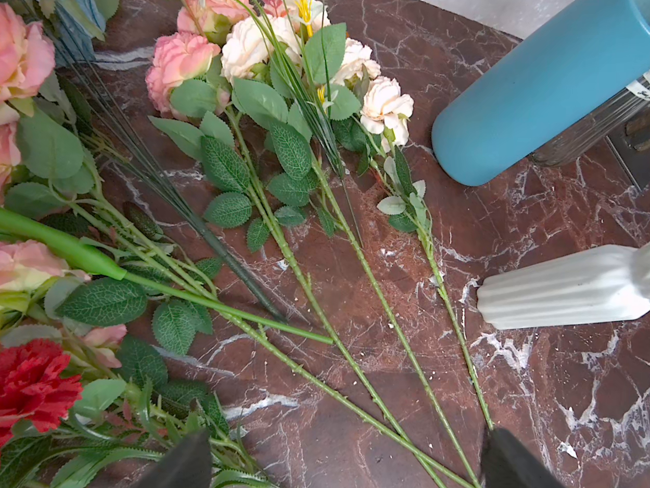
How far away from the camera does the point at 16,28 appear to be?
207mm

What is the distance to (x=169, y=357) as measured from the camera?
0.929 ft

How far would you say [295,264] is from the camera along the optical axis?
1.068 ft

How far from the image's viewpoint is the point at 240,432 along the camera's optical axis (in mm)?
286

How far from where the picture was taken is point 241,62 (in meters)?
0.299

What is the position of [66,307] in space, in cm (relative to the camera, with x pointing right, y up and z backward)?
(-17.0, -3.9, -24.2)

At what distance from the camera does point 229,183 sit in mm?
319

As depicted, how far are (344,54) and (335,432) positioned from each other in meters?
0.320

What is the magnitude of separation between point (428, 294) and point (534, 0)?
468 mm

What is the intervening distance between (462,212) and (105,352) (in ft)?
1.240

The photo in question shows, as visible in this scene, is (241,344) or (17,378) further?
(241,344)

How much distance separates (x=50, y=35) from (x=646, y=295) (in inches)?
19.10

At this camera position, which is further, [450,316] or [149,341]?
[450,316]

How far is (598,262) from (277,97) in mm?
298

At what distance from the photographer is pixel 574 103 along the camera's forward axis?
29.1cm

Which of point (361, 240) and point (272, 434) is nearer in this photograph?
point (272, 434)

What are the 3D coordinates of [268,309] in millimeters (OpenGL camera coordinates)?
(-49, -54, -310)

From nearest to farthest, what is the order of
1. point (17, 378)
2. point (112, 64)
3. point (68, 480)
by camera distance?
1. point (17, 378)
2. point (68, 480)
3. point (112, 64)

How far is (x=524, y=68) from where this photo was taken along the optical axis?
0.305 m

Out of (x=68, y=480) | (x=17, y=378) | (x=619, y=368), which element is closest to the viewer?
(x=17, y=378)

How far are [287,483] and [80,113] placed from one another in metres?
0.311

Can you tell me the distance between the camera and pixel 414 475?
12.66 inches

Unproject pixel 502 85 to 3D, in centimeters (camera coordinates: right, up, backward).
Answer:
(17.1, 14.1, -32.5)
